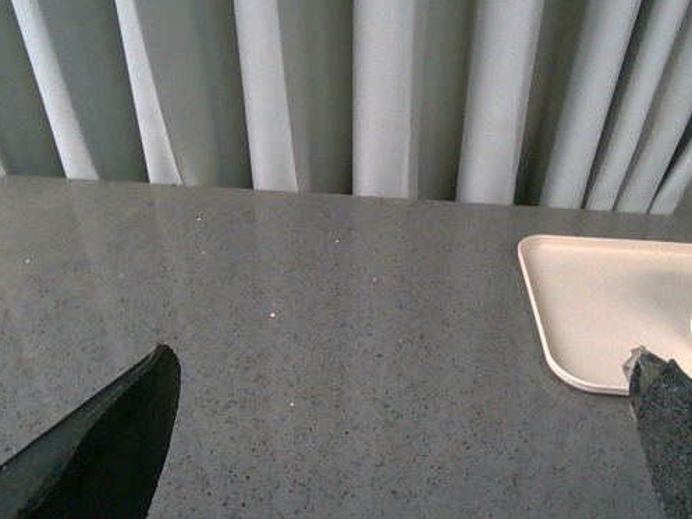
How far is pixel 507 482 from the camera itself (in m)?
0.348

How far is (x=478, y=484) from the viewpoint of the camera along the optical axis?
0.346 meters

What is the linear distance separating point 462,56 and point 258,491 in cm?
48.7

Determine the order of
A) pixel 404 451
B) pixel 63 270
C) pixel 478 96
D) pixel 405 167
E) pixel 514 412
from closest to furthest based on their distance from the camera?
pixel 404 451 < pixel 514 412 < pixel 63 270 < pixel 478 96 < pixel 405 167

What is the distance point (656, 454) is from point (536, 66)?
58.1 cm

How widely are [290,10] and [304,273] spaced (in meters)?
0.274

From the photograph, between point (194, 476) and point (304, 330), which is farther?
point (304, 330)

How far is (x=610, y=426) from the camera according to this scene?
38.5cm

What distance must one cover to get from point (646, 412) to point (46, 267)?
22.96 inches

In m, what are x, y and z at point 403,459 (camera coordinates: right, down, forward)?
(0.037, 0.130, 0.361)

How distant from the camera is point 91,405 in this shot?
8.1 centimetres

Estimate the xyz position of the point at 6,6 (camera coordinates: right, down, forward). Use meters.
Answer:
(-0.397, -0.296, 0.640)

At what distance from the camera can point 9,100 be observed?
2.335ft

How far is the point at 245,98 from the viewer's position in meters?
0.640

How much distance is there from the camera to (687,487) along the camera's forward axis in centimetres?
8.3

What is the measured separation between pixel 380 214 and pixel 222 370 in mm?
303

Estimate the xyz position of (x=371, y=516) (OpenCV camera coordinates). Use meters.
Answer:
(0.015, 0.151, 0.328)

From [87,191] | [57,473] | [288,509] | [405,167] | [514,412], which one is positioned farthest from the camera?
[87,191]

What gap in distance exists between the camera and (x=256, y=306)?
0.502m

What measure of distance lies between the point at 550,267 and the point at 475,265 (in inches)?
2.99

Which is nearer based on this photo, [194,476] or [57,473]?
[57,473]

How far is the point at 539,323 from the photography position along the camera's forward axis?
0.472m

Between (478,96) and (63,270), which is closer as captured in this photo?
(63,270)
